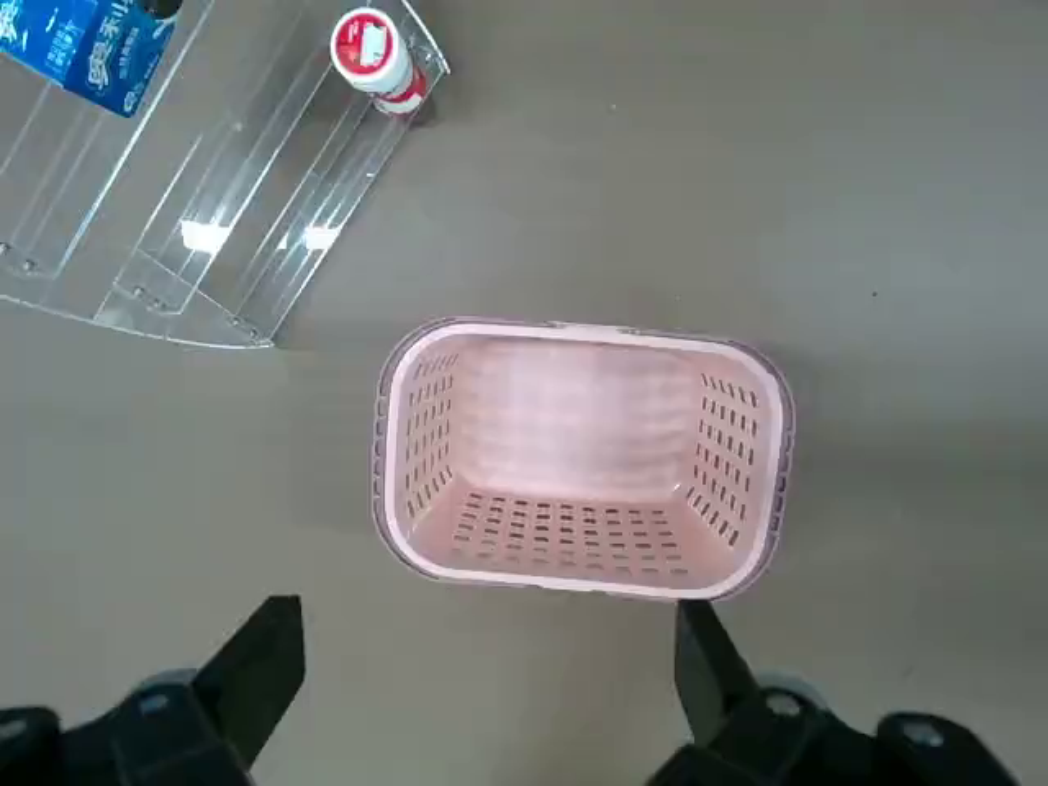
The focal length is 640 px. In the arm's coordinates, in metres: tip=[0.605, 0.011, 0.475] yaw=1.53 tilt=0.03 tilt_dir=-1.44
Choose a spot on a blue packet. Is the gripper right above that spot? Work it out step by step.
Blue packet: at (100, 48)
Spot straight below the gripper: (538, 390)
Gap right in the picture: about -0.244 m
Gap up in the picture: about 0.227 m
Picture right, in the arm's axes = (cos(yaw), sin(yaw)) = (cos(1.53), sin(1.53)) = (0.041, 0.999)
Picture up, in the arm's axes = (-sin(yaw), cos(yaw)) = (-0.999, 0.041)
Move = gap right * picture right + gap up * picture up = -0.244 * (0.041, 0.999) + 0.227 * (-0.999, 0.041) = (-0.237, -0.234) m
Target = tip + move = (0.605, 0.011) + (-0.237, -0.234) = (0.368, -0.223) m
Length of the move = sqrt((-0.237)^2 + (-0.234)^2) = 0.333 m
Lined up (within 0.02 m)? 0.333 >= 0.02, so no
